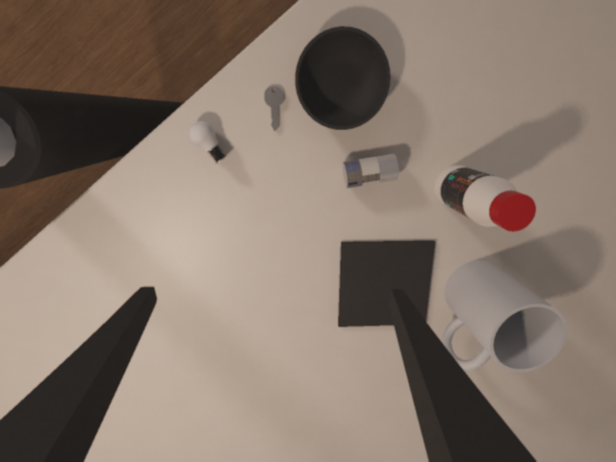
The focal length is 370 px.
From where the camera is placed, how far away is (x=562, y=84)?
14.19 inches

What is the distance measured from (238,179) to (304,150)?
72mm

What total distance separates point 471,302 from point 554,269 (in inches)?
5.35

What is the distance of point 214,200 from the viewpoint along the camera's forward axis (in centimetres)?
37.4

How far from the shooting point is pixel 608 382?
479mm

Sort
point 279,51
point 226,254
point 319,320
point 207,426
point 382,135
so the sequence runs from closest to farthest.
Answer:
point 279,51
point 382,135
point 226,254
point 319,320
point 207,426

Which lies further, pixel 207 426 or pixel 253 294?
pixel 207 426

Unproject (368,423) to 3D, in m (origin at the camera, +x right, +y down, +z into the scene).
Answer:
(0.077, 0.246, 0.475)

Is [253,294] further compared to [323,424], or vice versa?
[323,424]

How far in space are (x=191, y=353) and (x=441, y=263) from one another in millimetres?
303

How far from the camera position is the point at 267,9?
90.8cm

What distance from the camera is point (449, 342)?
0.397 meters

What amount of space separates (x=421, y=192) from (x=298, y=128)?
0.142m

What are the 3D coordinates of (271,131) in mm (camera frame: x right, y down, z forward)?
(-35, -96, 357)

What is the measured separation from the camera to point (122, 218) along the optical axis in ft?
1.226

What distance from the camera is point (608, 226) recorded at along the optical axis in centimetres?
41.1

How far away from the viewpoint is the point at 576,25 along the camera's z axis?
34.5 centimetres
